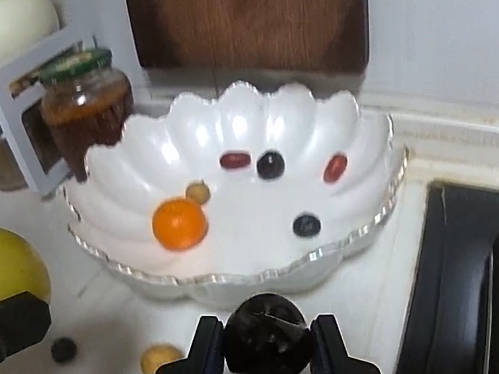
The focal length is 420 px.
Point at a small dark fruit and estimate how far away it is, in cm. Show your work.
Pixel: (269, 340)
Endpoints: (231, 371), (300, 313)
Size in the image = √((300 − 231)² + (371 − 313)²) = 90 px
Physical size ≈ 2.6 cm
Depth = focal length × physical size / size in the image = 420 × 2.6 / 90 = 12.1 cm
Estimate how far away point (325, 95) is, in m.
0.438
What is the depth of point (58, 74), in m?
0.364
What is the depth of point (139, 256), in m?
0.335
